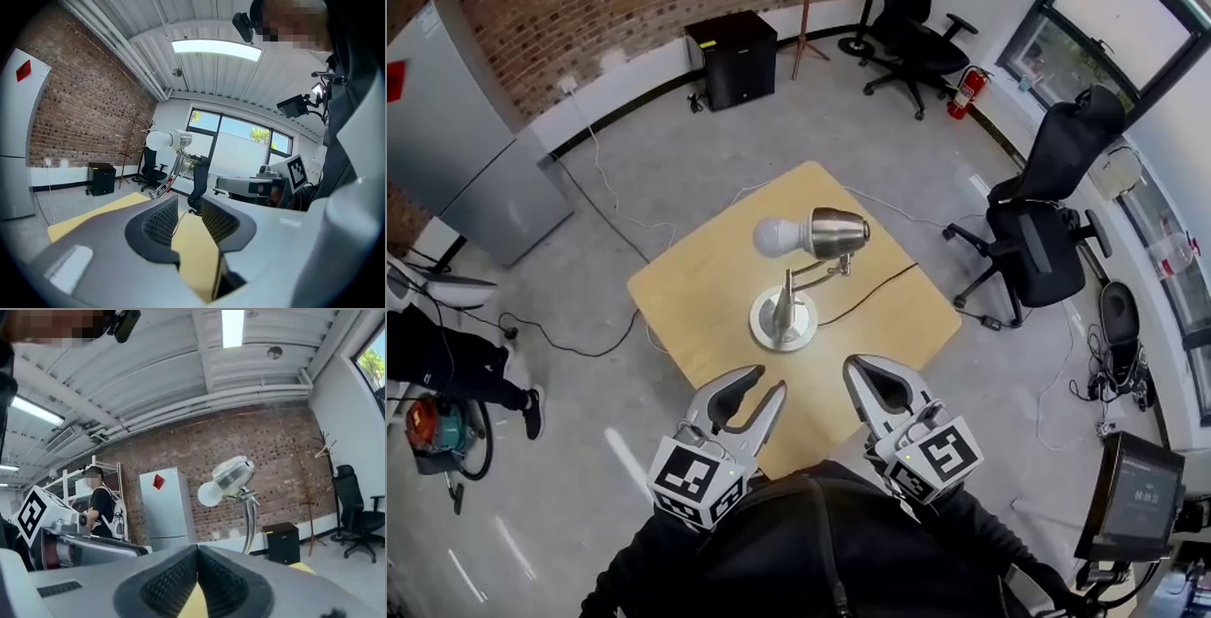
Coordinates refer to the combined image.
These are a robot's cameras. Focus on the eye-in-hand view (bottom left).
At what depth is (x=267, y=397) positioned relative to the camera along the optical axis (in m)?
1.972

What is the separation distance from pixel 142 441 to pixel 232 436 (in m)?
1.702

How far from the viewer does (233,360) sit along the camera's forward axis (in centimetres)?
166.6

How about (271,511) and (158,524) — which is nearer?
(158,524)

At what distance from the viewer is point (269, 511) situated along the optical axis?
5.915 feet

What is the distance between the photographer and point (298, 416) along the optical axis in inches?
79.06

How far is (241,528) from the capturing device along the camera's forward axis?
183.5 cm

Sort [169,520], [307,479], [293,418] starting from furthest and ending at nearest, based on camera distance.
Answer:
[293,418] > [307,479] > [169,520]

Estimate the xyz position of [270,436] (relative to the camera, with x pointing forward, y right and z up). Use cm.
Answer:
(204.5, 133.2, 50.2)

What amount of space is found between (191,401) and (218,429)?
0.661 m

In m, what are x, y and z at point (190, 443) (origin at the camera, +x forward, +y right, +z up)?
(2.310, -0.039, 0.362)

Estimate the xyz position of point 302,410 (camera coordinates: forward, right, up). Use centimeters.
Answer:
(201.7, 208.3, 109.1)

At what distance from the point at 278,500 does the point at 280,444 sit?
3.161ft

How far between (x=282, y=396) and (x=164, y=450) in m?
2.369

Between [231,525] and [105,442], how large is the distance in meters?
3.028

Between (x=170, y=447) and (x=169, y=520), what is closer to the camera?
(x=169, y=520)

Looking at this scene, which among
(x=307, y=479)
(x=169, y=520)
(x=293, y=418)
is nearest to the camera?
(x=169, y=520)

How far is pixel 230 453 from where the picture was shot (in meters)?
2.127

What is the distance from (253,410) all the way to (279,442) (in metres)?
0.737

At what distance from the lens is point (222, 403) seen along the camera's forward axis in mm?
2056

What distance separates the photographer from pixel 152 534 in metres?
1.503

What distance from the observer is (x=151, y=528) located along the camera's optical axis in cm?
151.8

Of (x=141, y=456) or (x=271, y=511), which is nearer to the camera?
(x=271, y=511)
